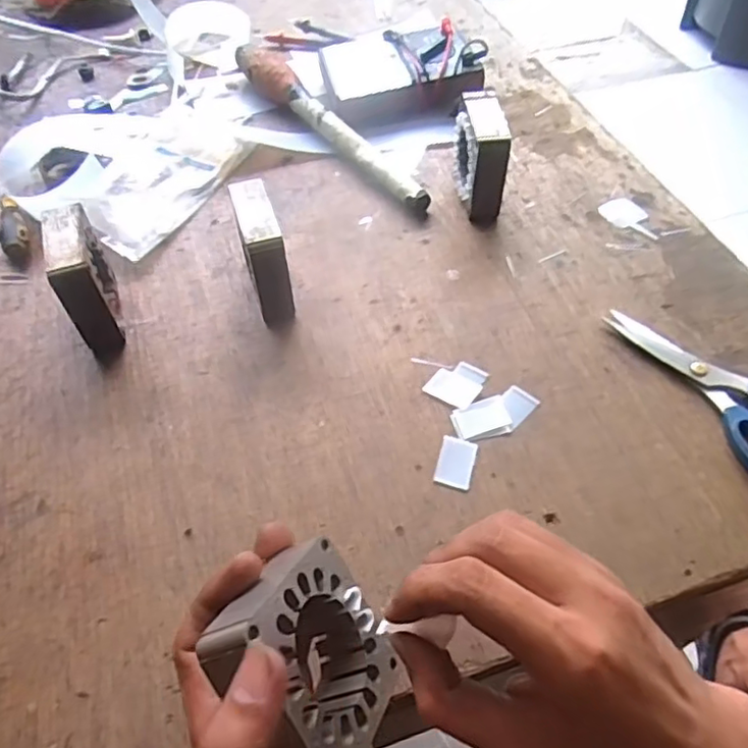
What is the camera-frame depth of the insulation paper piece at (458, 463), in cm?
39.2
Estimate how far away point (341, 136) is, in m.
0.583
